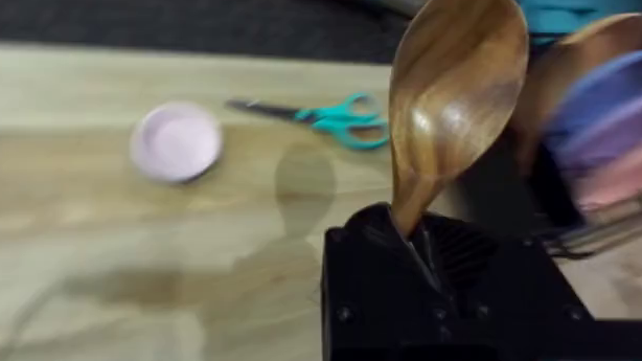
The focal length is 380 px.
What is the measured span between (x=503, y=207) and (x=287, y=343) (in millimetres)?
269

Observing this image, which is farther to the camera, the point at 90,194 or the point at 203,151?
the point at 203,151

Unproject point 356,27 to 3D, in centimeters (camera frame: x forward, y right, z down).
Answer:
(177.3, 16.3, -70.8)

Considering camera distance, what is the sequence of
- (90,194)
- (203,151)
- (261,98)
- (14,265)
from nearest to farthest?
(14,265)
(90,194)
(203,151)
(261,98)

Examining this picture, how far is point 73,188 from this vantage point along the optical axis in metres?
0.350

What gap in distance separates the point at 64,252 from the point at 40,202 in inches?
2.01

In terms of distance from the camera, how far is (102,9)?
4.384 feet

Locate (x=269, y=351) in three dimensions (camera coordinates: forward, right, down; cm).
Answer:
(36.1, -4.9, 16.2)

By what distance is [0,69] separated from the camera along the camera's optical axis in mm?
362

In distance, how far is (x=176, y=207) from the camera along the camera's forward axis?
377 millimetres

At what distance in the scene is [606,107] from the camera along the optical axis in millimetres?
481

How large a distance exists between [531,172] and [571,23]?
6.193ft

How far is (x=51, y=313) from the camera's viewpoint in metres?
0.312

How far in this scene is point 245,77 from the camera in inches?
17.93

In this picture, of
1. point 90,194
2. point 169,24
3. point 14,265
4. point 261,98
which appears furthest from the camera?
point 169,24

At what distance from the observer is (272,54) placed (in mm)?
1544

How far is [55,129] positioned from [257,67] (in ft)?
0.734

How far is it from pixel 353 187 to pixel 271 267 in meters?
0.139

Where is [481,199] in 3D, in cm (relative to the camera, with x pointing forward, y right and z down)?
(44.2, 18.6, 2.2)

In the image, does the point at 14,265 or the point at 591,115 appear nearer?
the point at 14,265

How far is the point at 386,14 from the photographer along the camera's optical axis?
6.179 ft

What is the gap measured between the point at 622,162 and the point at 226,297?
1.499 ft

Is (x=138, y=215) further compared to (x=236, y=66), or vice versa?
(x=236, y=66)
